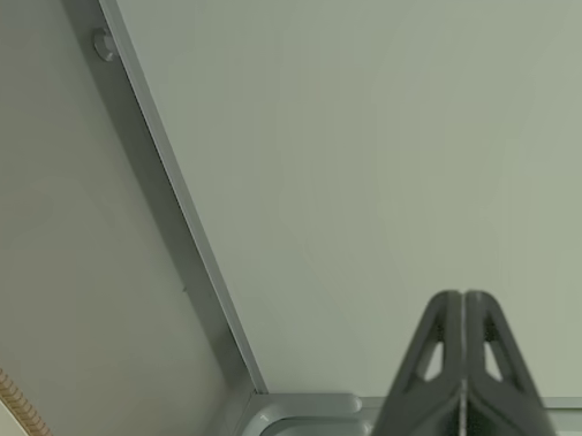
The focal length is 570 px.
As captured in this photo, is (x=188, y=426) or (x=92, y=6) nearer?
(x=92, y=6)

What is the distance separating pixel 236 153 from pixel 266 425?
48.8 centimetres

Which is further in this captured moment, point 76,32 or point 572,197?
point 76,32

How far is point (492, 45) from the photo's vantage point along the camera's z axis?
0.627 metres

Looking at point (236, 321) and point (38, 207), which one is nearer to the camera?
point (38, 207)

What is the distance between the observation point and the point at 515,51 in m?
0.621

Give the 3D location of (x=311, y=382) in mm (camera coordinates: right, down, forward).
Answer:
(31, 273, 940)

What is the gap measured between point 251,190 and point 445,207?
25.8 centimetres

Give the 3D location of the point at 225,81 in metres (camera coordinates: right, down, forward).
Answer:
(-0.070, -0.160, 0.742)

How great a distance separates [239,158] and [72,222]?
21.5cm

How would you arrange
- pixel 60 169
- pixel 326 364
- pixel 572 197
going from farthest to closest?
pixel 326 364 > pixel 60 169 > pixel 572 197

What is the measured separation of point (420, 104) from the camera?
0.680m

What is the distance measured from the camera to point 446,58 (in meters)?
0.648

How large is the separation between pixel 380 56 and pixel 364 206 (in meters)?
0.188

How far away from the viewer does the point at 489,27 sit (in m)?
0.620

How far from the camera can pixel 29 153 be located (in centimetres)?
73.5

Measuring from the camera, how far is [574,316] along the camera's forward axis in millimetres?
727

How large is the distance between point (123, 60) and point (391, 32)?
0.321 m

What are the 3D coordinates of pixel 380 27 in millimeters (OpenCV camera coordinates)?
(102, -212, 658)

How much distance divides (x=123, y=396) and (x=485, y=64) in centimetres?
63.3

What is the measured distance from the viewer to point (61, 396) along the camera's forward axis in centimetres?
71.5

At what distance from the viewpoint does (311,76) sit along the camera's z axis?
2.317ft

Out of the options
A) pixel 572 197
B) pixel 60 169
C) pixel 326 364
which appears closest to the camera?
pixel 572 197
